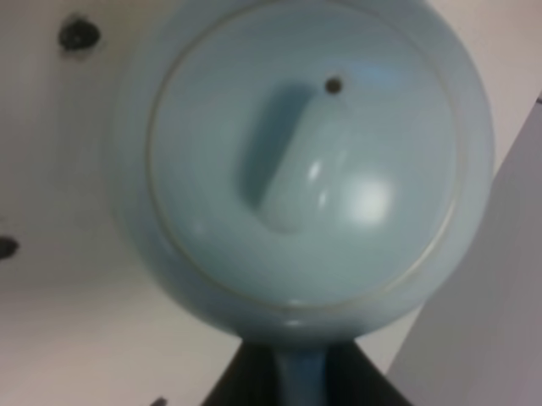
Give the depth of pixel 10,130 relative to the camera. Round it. 14 cm
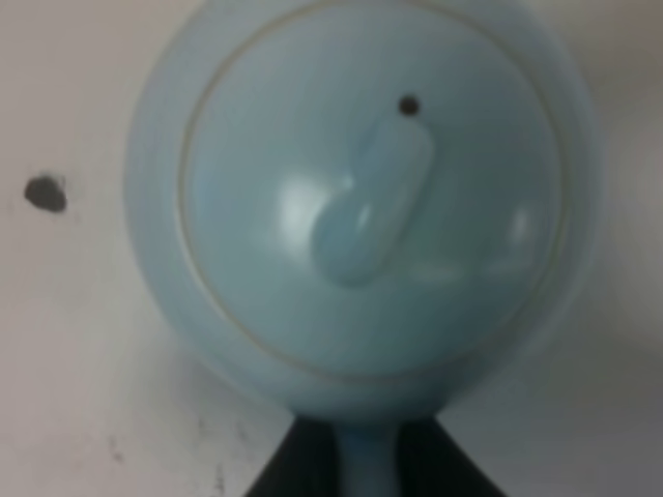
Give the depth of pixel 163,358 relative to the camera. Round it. 17 cm
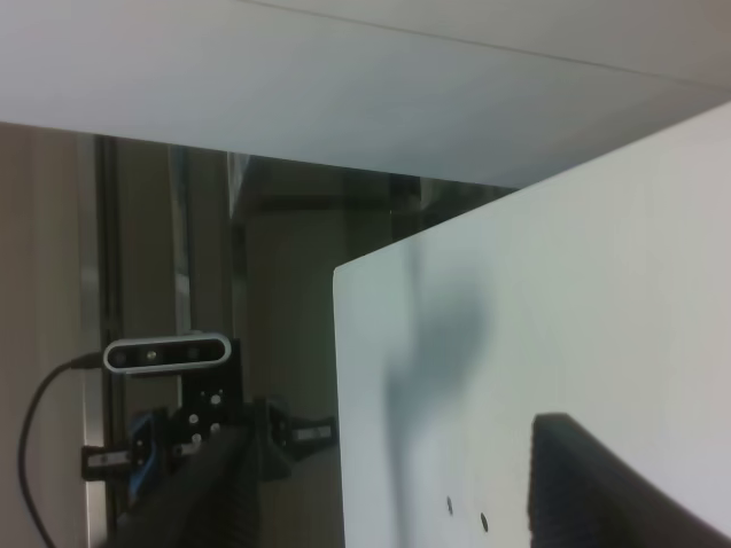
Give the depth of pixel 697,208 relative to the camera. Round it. 26 cm
